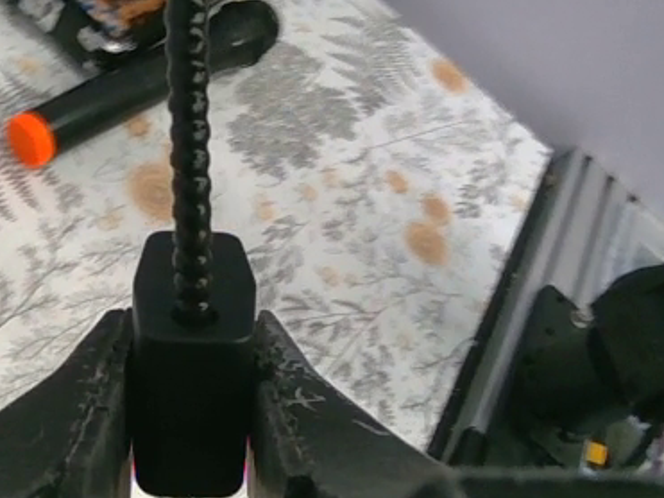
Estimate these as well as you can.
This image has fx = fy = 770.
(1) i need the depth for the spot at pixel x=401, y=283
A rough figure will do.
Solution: Close to 57 centimeters.
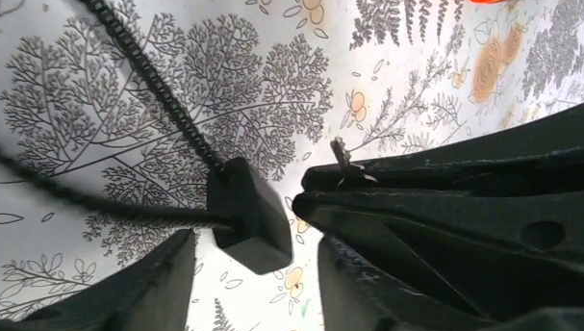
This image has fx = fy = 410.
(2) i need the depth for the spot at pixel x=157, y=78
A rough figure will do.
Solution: Close to 13 centimeters.
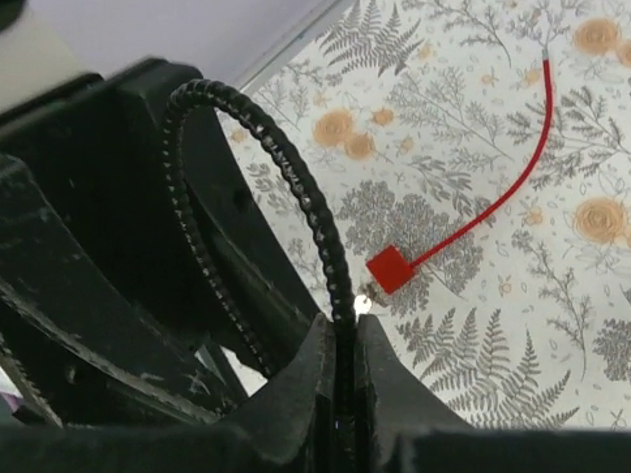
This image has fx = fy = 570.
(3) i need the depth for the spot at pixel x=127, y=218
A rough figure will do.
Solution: Close to 16 centimeters.
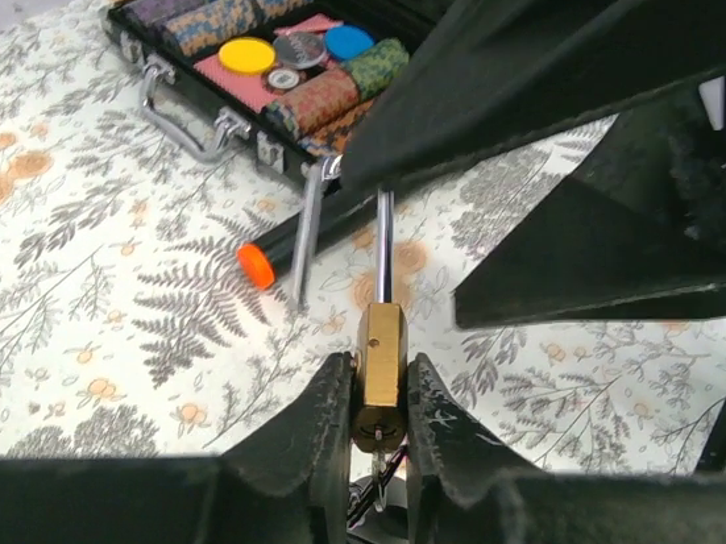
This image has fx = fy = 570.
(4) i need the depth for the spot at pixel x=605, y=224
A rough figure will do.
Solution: Close to 15 centimeters.
